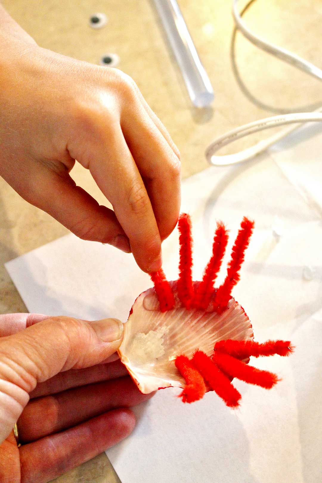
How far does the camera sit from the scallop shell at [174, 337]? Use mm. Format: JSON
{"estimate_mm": 351}
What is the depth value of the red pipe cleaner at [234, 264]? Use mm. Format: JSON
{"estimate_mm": 345}
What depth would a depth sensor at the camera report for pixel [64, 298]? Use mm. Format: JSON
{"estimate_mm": 384}
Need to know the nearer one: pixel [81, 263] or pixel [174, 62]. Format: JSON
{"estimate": "pixel [81, 263]"}
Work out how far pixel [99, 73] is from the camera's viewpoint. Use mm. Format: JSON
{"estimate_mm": 303}
